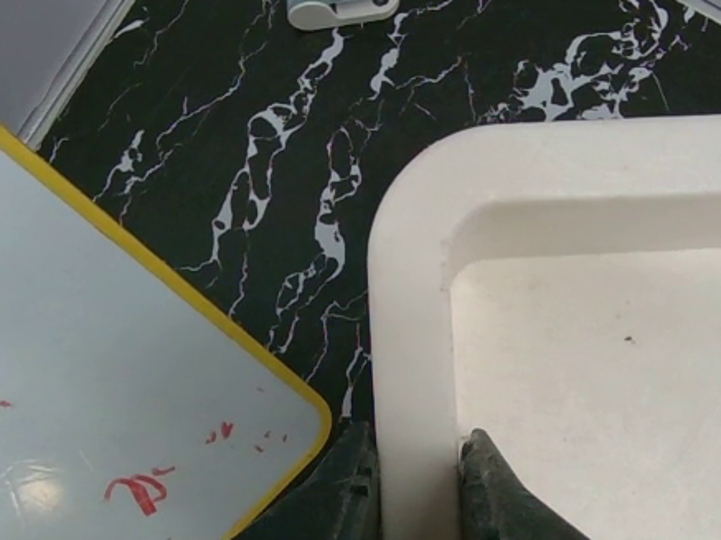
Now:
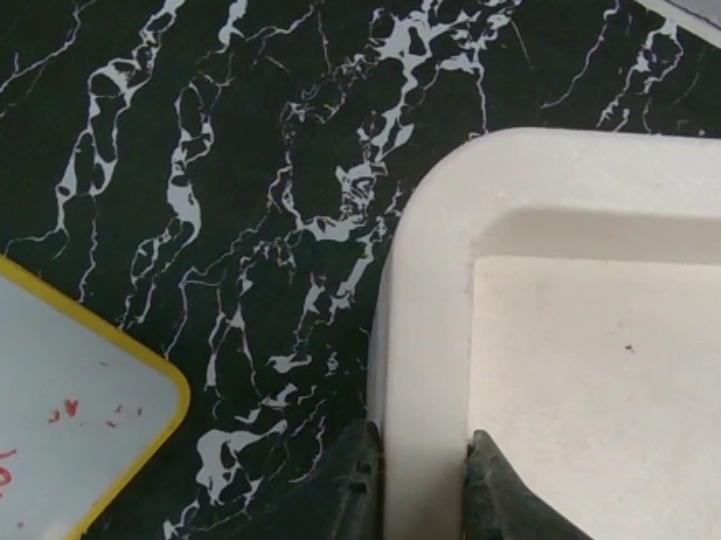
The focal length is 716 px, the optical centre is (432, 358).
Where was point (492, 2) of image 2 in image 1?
[634, 55]
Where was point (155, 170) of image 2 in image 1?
[305, 208]
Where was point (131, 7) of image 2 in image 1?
[291, 57]
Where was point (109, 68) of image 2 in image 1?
[268, 112]
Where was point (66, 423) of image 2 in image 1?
[221, 444]
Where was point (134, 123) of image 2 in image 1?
[288, 163]
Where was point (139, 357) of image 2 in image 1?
[290, 384]
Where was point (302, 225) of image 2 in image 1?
hidden
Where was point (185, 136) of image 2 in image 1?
[334, 176]
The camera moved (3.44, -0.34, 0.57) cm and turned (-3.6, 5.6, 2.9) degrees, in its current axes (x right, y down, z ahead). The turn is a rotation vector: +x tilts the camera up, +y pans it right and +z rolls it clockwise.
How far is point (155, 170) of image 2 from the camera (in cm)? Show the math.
Same point in image 1: (305, 208)
Lens distortion: small
Without the rotation = (305, 208) rotated by (3.6, -5.6, -2.9) degrees = (220, 165)
Parallax in x = 220 - 155 = 65 px
Pixels from centre = 220 - 432 = -212 px
Depth = (focal length × move right - pixels from centre × move ahead) / parallax = (716 × 3.44 - (-212) × 0.57) / 65 = (2463.04 - (-120.84)) / 65 = 2583.88 / 65 = 39.8 cm
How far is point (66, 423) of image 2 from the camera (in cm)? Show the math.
Same point in image 1: (221, 444)
Lens distortion: small
Without the rotation = (221, 444) rotated by (3.6, -5.6, -2.9) degrees = (148, 413)
Parallax in x = 148 - 66 = 82 px
Pixels from centre = 148 - 432 = -284 px
Depth = (focal length × move right - pixels from centre × move ahead) / parallax = (716 × 3.44 - (-284) × 0.57) / 82 = (2463.04 - (-161.88)) / 82 = 2624.92 / 82 = 32.0 cm
